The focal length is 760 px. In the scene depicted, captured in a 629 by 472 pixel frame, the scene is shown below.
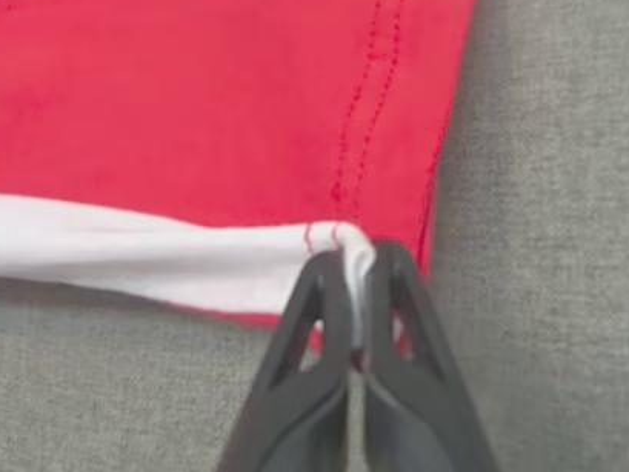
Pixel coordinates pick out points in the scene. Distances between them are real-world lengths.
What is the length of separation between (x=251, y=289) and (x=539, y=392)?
0.174 ft

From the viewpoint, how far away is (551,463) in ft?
0.389

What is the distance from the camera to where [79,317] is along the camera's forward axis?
0.180 m

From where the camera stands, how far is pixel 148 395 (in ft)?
0.536

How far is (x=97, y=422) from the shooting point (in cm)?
16.9

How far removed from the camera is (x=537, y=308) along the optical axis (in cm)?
12.6

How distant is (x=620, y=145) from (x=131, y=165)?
0.343 ft

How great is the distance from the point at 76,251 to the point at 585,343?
0.329 feet

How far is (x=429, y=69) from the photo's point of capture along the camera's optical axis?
142 mm

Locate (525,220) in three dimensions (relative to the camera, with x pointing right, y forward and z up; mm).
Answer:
(37, 131, 3)

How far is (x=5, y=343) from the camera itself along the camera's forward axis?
0.629 feet

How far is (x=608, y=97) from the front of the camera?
0.130 m

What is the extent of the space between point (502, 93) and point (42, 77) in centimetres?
12.0

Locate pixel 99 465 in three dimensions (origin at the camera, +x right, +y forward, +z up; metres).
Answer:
(-0.046, 0.167, -0.049)

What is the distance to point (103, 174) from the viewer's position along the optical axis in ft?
0.577

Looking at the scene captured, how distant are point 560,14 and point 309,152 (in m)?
0.054

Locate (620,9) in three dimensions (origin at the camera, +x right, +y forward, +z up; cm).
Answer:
(5.5, 13.3, 4.1)

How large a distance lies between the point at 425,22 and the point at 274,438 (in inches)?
3.86
